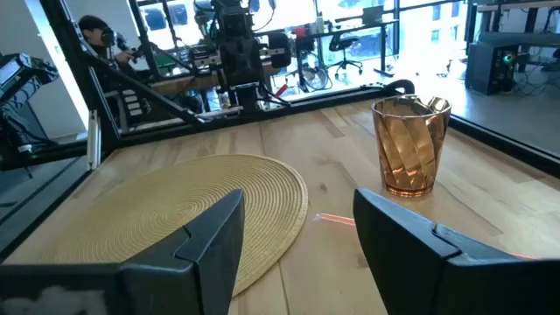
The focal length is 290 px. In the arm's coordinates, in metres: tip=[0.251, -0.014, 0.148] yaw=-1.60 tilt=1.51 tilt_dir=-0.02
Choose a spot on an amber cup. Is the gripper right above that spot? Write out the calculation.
Amber cup: at (405, 132)
Going straight down, the gripper lands: below the image
Offset right in the image ≈ 0.123 m
Offset up in the image ≈ 0.215 m
Image right, in the arm's axes = (cos(yaw), sin(yaw)) = (cos(-1.60), sin(-1.60)) = (-0.029, -1.000)
Image up, in the arm's axes = (-sin(yaw), cos(yaw)) = (1.000, -0.029)
Move = offset right × image right + offset up × image up = 0.123 × (-0.029, -1.000) + 0.215 × (1.000, -0.029) = (0.211, -0.129) m
Target = tip + move = (0.251, -0.014) + (0.211, -0.129) = (0.462, -0.143) m
Length of the move = √(0.211² + (-0.129)²) = 0.247 m
Lined up (within 0.02 m)? 0.247 ≥ 0.02, so no
